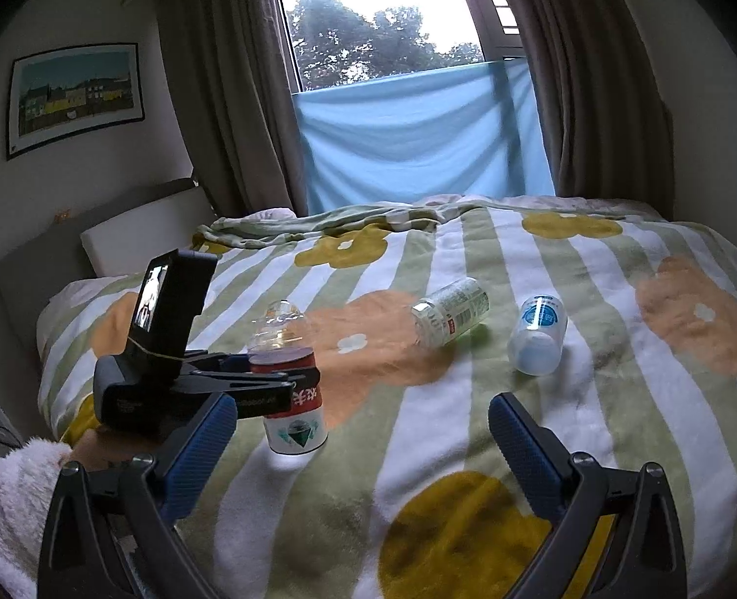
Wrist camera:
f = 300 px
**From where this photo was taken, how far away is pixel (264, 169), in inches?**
Close to 44.5 in.

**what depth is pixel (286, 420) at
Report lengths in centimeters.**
Around 19.8 cm.

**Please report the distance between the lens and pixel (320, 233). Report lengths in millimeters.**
That's 863 mm.

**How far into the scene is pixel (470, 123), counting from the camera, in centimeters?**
Around 100.1 cm.

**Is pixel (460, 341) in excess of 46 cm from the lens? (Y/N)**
N

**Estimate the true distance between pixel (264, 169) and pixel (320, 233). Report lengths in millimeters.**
537 mm or so.

